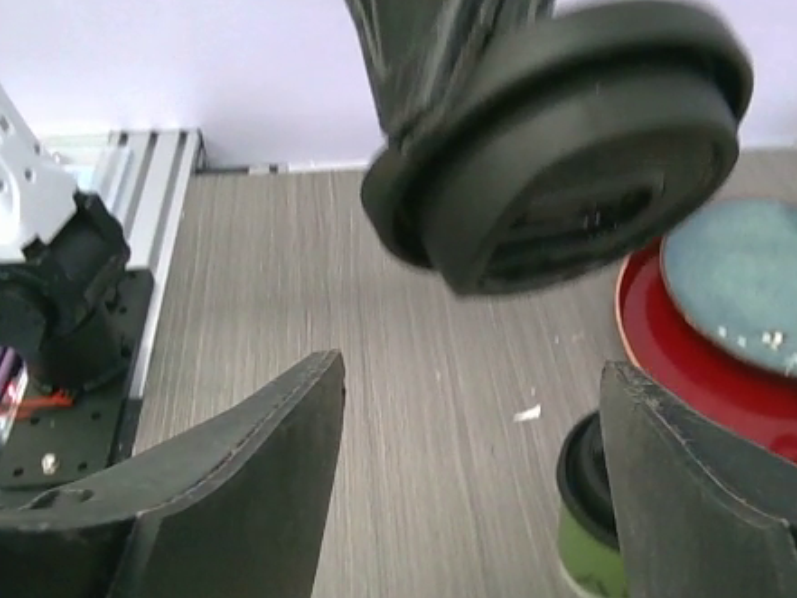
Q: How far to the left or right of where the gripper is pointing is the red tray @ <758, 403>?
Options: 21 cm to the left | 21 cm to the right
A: 21 cm to the right
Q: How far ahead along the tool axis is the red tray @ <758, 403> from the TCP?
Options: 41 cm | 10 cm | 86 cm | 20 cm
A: 20 cm
